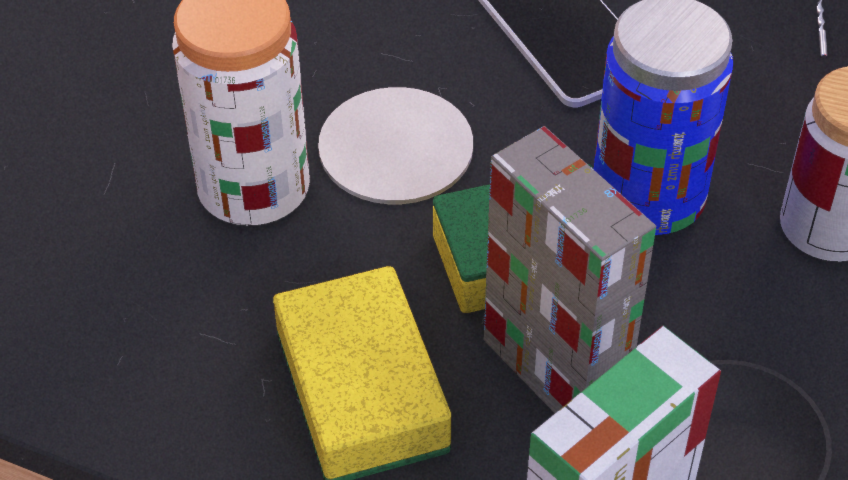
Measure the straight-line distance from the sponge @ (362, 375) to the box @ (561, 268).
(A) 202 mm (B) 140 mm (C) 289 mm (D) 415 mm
B
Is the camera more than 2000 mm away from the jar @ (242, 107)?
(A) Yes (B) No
B
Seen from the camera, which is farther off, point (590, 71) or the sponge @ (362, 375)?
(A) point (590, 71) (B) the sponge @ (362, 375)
A
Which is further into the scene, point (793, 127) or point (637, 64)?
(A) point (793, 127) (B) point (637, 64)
A
